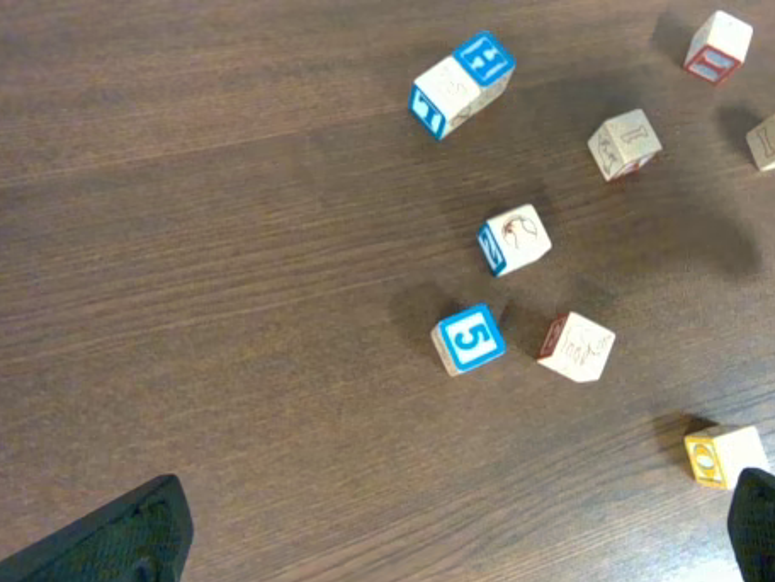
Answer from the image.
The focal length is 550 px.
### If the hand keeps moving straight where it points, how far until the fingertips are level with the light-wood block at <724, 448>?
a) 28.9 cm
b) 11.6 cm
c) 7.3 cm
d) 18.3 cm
d

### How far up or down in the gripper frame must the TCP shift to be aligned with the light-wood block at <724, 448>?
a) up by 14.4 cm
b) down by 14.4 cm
b

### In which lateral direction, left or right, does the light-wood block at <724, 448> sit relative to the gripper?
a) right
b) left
a

